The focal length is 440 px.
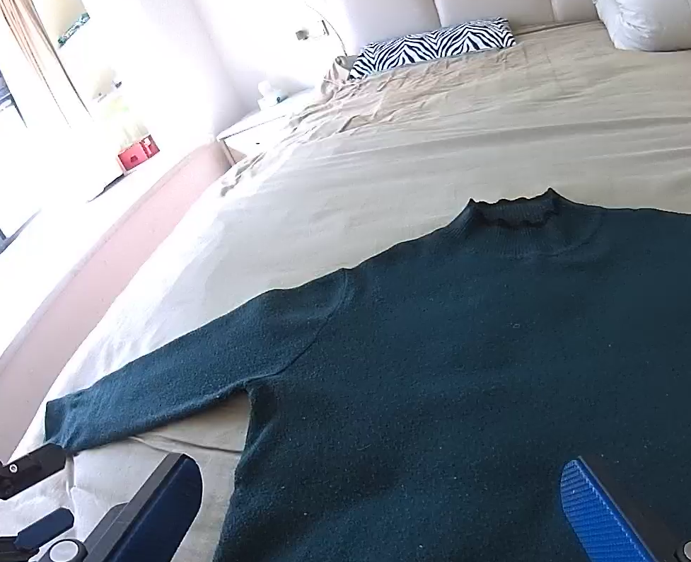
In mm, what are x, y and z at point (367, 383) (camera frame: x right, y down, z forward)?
(17, 82, 345)

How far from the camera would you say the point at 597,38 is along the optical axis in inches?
43.67

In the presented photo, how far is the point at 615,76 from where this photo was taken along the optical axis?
0.771 meters

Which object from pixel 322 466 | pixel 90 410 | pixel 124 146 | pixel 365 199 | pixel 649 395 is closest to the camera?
pixel 649 395

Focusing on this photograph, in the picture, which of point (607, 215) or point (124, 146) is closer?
point (607, 215)

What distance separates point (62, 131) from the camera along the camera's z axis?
2013 millimetres

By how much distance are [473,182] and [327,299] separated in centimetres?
26.5

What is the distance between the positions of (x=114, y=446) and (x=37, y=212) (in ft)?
7.871

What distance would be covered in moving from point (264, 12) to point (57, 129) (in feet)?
4.271

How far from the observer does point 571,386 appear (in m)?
0.268

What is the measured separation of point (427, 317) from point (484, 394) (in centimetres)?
10.0

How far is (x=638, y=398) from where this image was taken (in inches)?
9.29

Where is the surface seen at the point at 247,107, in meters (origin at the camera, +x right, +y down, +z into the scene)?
(-0.546, -0.963, 2.247)

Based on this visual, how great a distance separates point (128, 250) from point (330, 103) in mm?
927

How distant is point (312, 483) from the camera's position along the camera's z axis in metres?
0.289

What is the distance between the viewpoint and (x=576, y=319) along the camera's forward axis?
309 millimetres

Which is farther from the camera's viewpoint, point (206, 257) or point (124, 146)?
point (124, 146)

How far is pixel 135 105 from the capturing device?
200.8 centimetres

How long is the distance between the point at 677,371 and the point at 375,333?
0.253 metres

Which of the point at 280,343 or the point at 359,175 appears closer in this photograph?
the point at 280,343

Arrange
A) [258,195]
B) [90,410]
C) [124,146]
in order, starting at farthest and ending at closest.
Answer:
[124,146]
[258,195]
[90,410]

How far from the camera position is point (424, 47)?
4.640ft

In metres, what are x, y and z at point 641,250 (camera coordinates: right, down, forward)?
(0.269, -0.035, 0.335)
